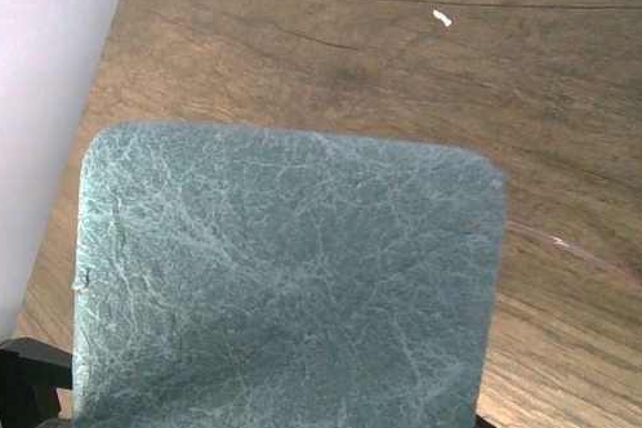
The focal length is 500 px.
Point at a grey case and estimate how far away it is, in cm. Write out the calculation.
Pixel: (286, 286)
Edges: (75, 343), (481, 363)
Apparent size = sqrt((481 - 75)**2 + (363 - 343)**2) = 406 px
Real size ~ 6.3 cm
Depth = focal length * real size / apparent size = 500 * 6.3 / 406 = 7.8 cm
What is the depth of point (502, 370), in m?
0.240
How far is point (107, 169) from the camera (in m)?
0.076
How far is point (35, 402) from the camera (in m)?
0.208
